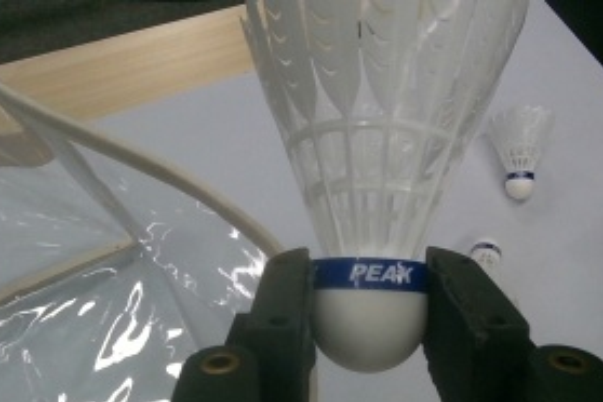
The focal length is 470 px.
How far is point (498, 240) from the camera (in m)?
0.431
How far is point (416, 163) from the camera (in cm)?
8.0
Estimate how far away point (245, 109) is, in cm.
42.7
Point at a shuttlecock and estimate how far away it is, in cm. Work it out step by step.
Position in the image: (521, 124)
Opposite edges: (491, 141), (538, 156)
Apparent span = √((538 - 491)² + (156 - 141)²) = 49 px
Physical span ≈ 4.6 cm
Depth = focal length · physical span / apparent span = 470 · 4.6 / 49 = 44.1 cm
